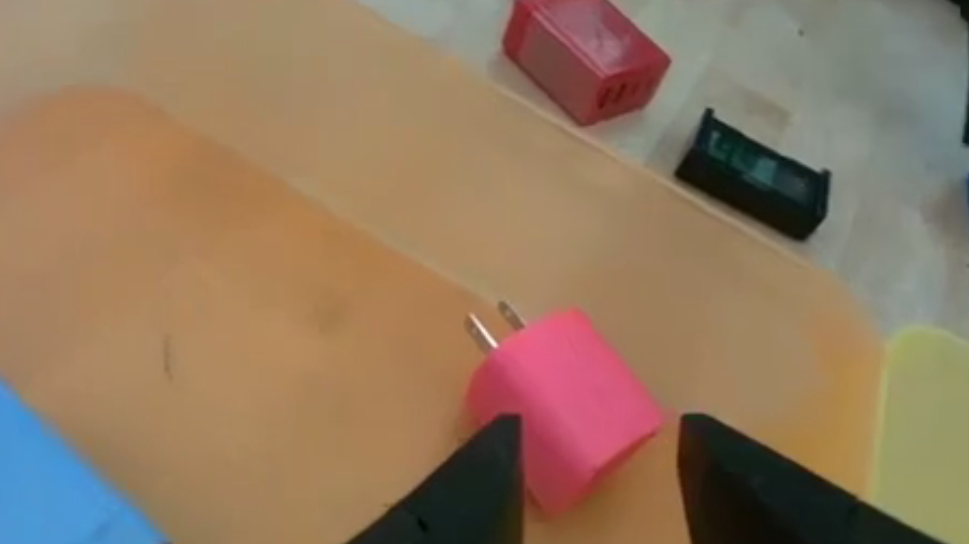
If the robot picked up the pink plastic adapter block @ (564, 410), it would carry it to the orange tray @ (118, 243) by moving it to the left in the frame.
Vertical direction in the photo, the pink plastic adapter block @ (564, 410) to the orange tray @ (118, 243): up.
